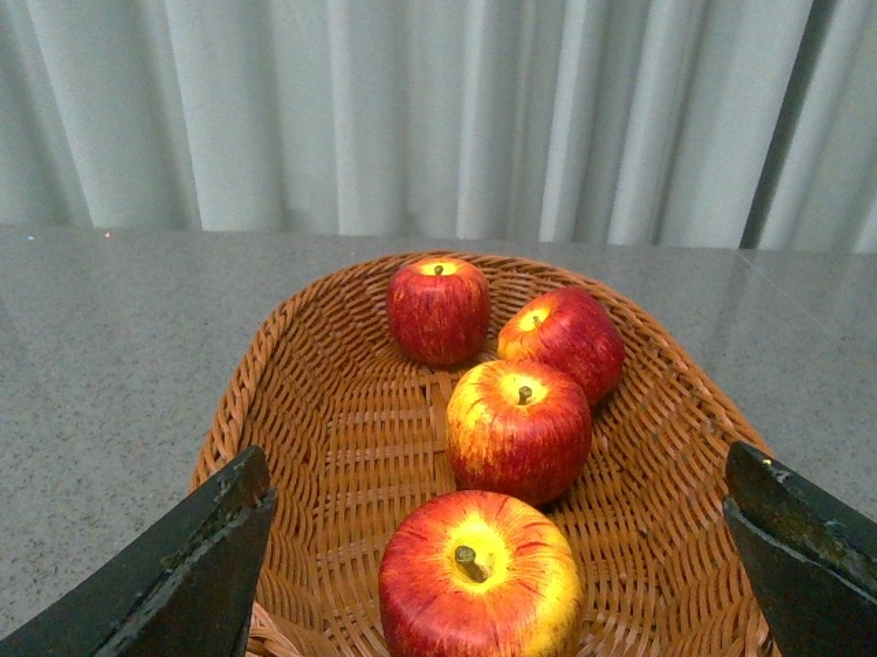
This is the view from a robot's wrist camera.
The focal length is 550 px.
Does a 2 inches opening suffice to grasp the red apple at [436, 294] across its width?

No.

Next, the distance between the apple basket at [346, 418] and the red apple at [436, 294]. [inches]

3.7

